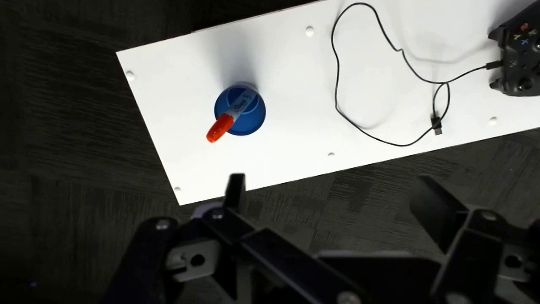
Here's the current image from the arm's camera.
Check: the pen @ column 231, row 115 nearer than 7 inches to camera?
no

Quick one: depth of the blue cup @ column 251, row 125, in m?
0.478 meters

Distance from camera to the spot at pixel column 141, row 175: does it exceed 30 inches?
yes

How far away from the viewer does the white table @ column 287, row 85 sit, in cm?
52.2 centimeters

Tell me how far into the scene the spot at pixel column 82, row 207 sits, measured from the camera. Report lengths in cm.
131.5 centimeters

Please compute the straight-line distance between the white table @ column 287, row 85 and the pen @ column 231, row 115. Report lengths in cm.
12.4 centimeters

